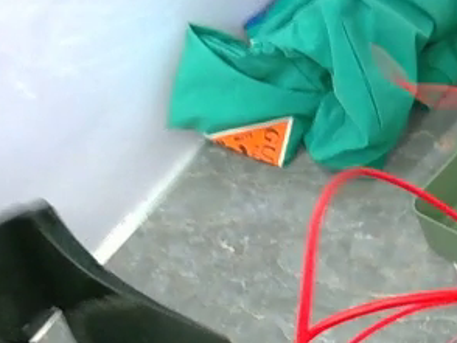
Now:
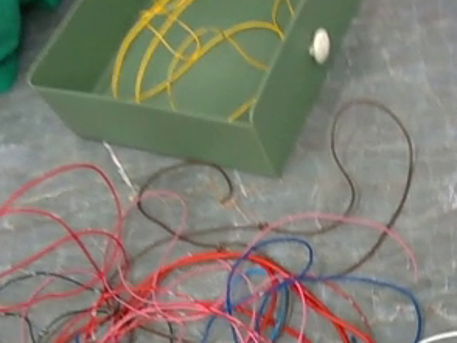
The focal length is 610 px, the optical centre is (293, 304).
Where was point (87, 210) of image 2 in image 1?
[427, 324]
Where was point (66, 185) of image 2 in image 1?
[411, 292]
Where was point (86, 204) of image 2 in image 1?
[427, 317]
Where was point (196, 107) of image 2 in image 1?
out of view
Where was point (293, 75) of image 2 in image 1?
out of view
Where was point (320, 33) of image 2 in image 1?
out of view
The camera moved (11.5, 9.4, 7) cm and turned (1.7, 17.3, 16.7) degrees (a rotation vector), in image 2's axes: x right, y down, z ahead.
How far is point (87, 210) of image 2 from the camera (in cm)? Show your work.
Match in image 1: (427, 324)
Lens distortion: small
Without the rotation = (427, 324) rotated by (-1.7, -17.3, -16.7) degrees = (246, 329)
Disparity in x = 246 - 87 = 159 px
Pixels from centre = 246 - 293 = -47 px
Depth = (focal length * move right - pixels from centre * move ahead) / disparity = (610 * 11.5 - (-47) * 7) / 159 = (7015 - (-329)) / 159 = 7344 / 159 = 46.2 cm
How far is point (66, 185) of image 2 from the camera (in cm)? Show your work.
Match in image 1: (411, 292)
Lens distortion: small
Without the rotation = (411, 292) rotated by (-1.7, -17.3, -16.7) degrees = (222, 304)
Disparity in x = 222 - 66 = 156 px
Pixels from centre = 222 - 293 = -71 px
Depth = (focal length * move right - pixels from centre * move ahead) / disparity = (610 * 11.5 - (-71) * 7) / 156 = (7015 - (-497)) / 156 = 7512 / 156 = 48.2 cm
